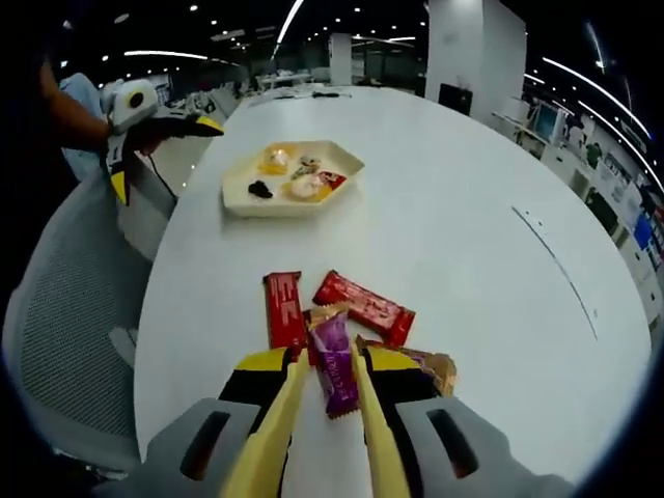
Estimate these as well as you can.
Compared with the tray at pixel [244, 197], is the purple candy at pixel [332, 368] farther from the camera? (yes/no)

No

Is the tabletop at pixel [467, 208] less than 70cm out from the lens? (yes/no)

Yes

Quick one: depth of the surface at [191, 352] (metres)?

0.158m

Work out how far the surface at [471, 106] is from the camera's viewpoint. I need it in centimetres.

173.4cm

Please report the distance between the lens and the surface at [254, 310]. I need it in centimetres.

18.8cm

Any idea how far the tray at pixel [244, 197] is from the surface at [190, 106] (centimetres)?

603.1cm

